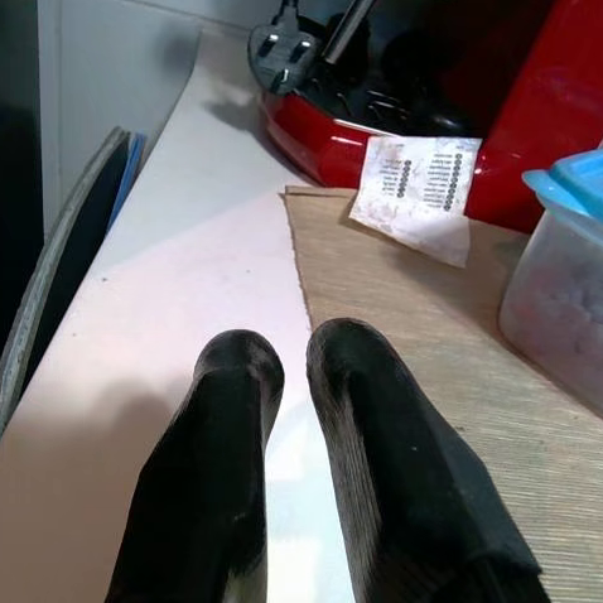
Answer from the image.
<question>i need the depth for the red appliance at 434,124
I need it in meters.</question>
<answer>Roughly 0.360m</answer>
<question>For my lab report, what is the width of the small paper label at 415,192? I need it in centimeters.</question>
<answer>Roughly 7.1cm</answer>
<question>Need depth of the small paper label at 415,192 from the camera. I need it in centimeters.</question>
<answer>Roughly 33.5cm</answer>
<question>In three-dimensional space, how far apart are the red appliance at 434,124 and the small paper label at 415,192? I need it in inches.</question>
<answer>Roughly 2.4in</answer>
